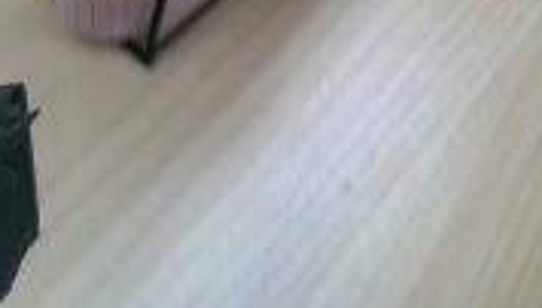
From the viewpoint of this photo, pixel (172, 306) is 179 millimeters away.
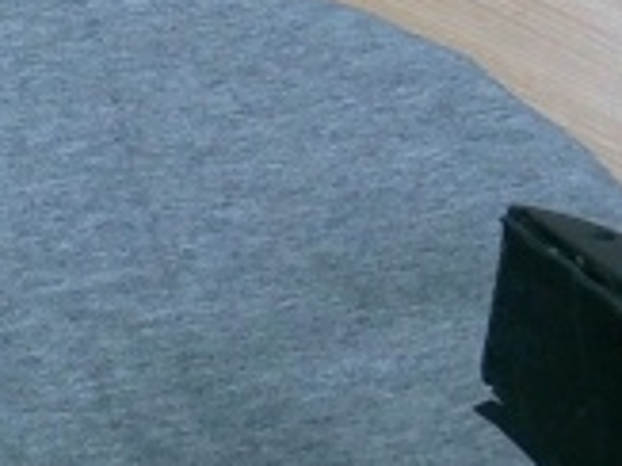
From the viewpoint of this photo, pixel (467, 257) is 171 millimeters away.
